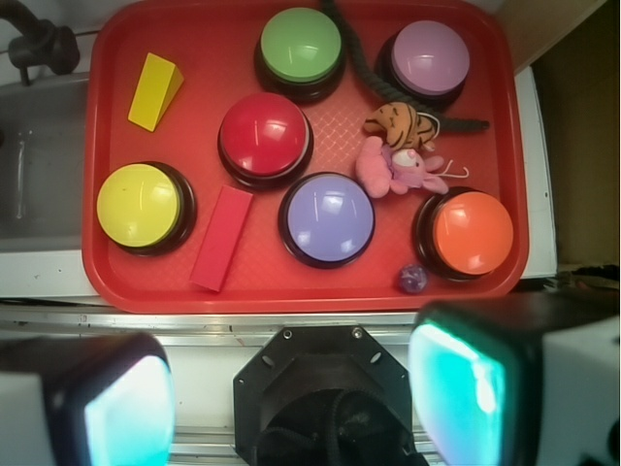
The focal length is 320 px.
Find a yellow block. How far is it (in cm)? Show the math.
Pixel: (156, 92)
Opposite edges: (138, 125), (168, 61)
Size in the image = √((168 − 138)² + (125 − 61)²) = 71 px
Real size ≈ 6.5 cm
Distance = focal length × real size ÷ size in the image = 320 × 6.5 ÷ 71 = 29.3 cm
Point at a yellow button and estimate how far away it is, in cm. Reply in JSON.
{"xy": [141, 206], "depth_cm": 26.5}
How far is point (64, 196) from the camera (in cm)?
31.7
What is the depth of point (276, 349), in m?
0.268
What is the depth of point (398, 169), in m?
0.270
